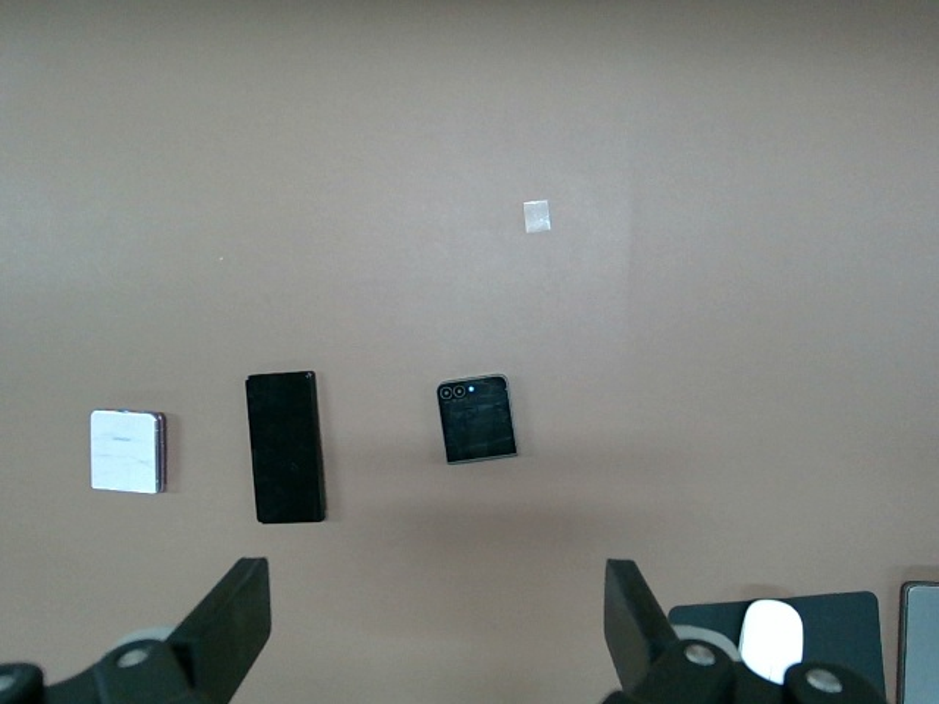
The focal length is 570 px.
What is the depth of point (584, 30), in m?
0.531
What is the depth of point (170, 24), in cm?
55.8
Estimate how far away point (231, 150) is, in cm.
56.7
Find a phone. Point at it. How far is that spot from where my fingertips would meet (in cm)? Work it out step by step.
Where the fingertips would meet: at (438, 573), depth ~ 16.4 cm
Phone: at (282, 399), depth ~ 58.4 cm
Forward = object depth - fingertip depth = 58.4 - 16.4 = 42.0 cm
Right of the fingertips ~ -18.7 cm
Down from the fingertips ~ -2.0 cm
Total distance = sqrt(forward**2 + right**2 + down**2) = sqrt(42.0**2 + (-18.7)**2 + (-2.0)**2) = 46.0 cm
